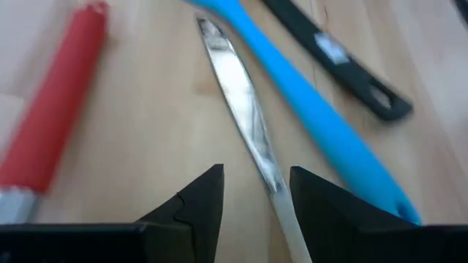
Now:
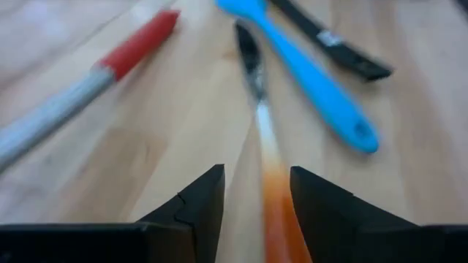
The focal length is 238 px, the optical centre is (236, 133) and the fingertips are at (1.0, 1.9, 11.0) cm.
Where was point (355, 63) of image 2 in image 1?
[371, 93]
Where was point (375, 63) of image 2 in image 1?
[396, 93]
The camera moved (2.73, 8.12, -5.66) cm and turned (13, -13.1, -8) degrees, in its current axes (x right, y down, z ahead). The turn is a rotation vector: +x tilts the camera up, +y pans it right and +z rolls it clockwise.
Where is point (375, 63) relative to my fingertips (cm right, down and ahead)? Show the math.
In image 1: (396, 93)
Lens distortion: small
Without the rotation = (396, 93) rotated by (-13, 13.1, 8) degrees = (492, 177)
Shift in x = 492 - 375 = 117 px
Pixels from centre = 492 - 236 = 256 px
Depth = (focal length × move right - pixels from centre × move ahead) / shift = (238 × 2.73 - 256 × (-5.66)) / 117 = (649.74 - (-1448.96)) / 117 = 2098.7 / 117 = 17.9 cm
Right of the camera ≈ 10.6 cm
Down from the camera ≈ -5.4 cm
Offset = (right, down, depth) - fingertips = (10.6, -5.4, 17.9) - (1.0, 1.9, 11.0) = (9.6, -7.3, 6.9) cm
Between the fingers? no
